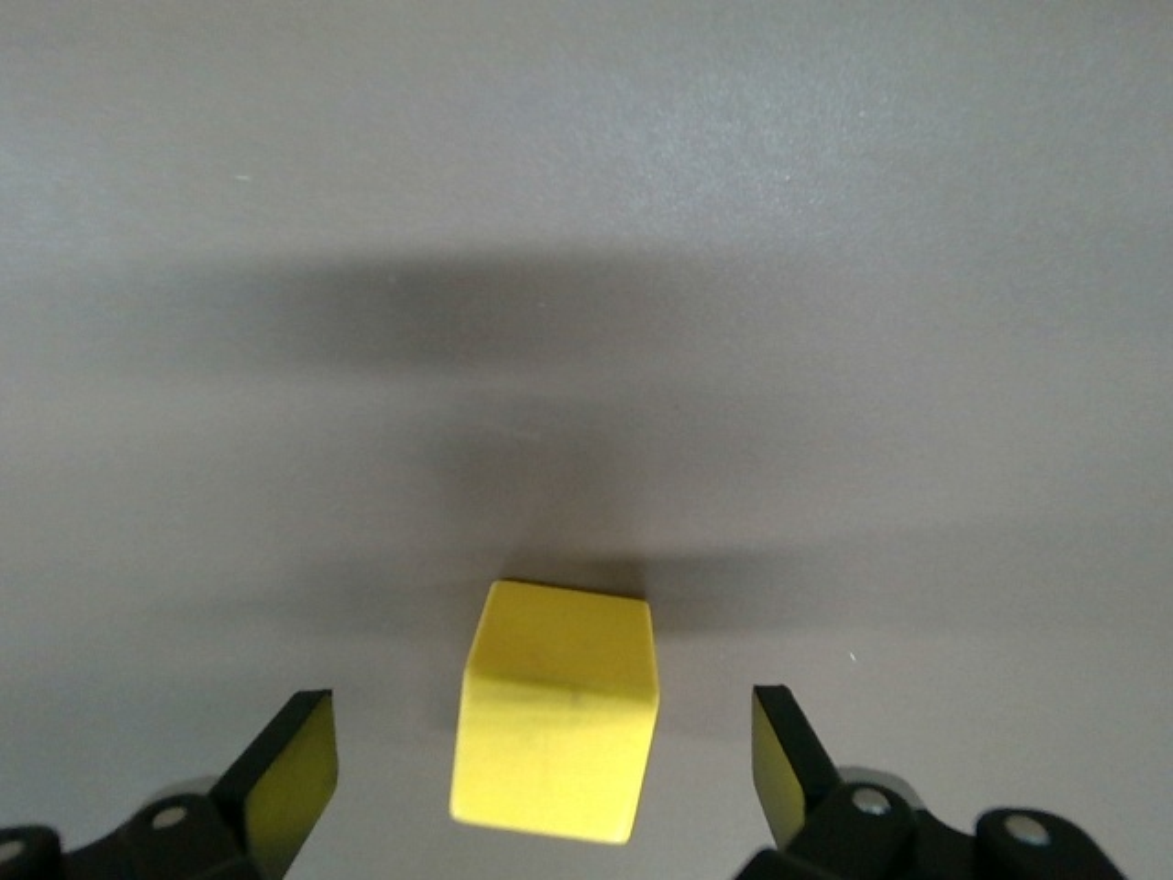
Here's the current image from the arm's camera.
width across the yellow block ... 4.9 cm.
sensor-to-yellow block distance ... 17.8 cm.
